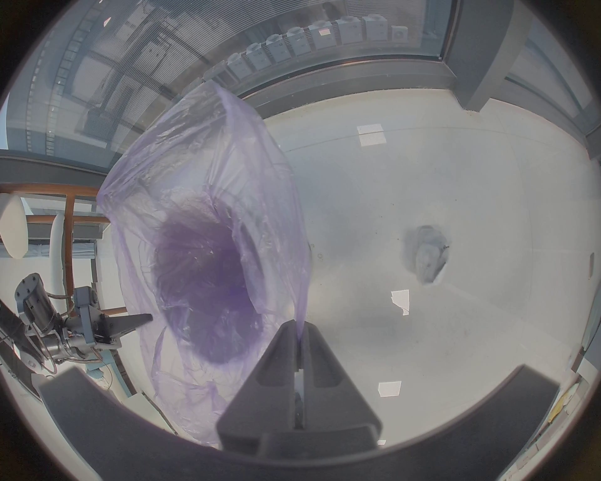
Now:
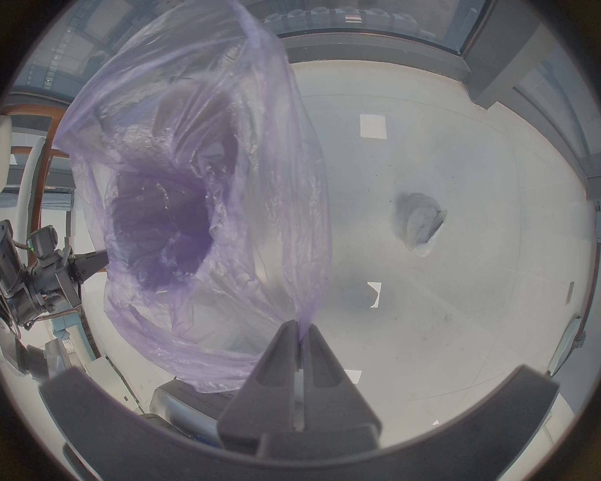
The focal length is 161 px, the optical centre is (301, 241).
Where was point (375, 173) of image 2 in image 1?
[380, 214]
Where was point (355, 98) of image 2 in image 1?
[348, 139]
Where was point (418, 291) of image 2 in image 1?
[434, 315]
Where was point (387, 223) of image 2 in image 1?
[397, 259]
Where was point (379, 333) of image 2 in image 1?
[403, 356]
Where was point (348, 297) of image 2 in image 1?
[370, 330]
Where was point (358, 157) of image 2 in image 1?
[362, 201]
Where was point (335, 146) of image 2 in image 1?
[338, 194]
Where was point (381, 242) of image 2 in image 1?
[394, 277]
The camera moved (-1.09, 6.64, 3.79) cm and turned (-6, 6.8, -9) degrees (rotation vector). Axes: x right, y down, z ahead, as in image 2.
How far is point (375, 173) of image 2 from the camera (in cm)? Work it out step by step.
Match in image 1: (380, 214)
Lens distortion: too large to triangulate
Depth ≈ 28.2 cm
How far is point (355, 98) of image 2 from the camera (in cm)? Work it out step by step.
Match in image 1: (348, 139)
Lens distortion: too large to triangulate
Depth ≈ 27.4 cm
